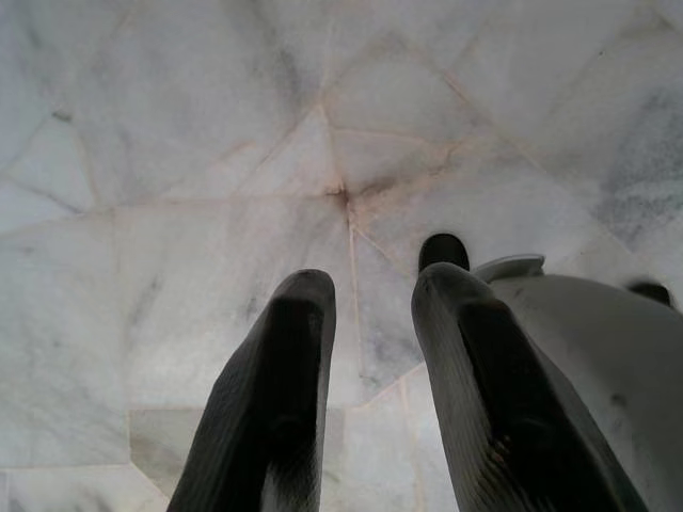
depth of pixel 185,260: 70 cm
range pixel 369,294 to pixel 268,110: 32 cm
pixel 117,129 depth estimate: 70 cm
pixel 185,260 to pixel 573,196 straight line: 60 cm
pixel 117,129 / pixel 403,354 distance: 58 cm
camera-to-pixel 403,354 distance: 66 cm
estimated depth of pixel 369,294: 66 cm
distance from camera to pixel 268,110: 67 cm
